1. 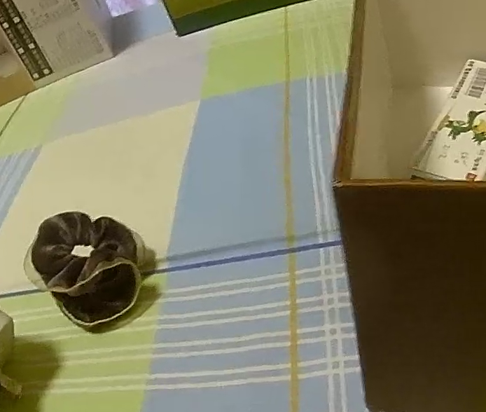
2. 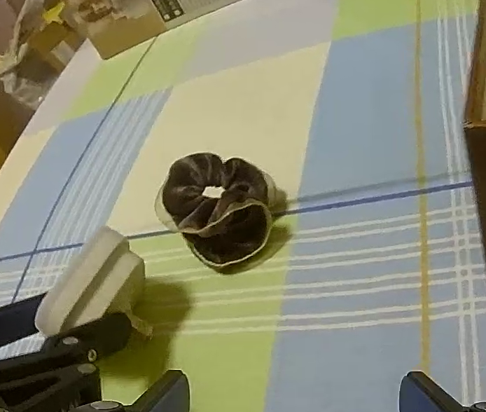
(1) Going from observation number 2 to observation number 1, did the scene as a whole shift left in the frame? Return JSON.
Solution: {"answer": "yes"}
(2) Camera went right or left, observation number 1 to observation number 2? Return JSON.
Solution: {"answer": "left"}
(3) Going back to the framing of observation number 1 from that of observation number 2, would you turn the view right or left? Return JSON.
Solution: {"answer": "right"}
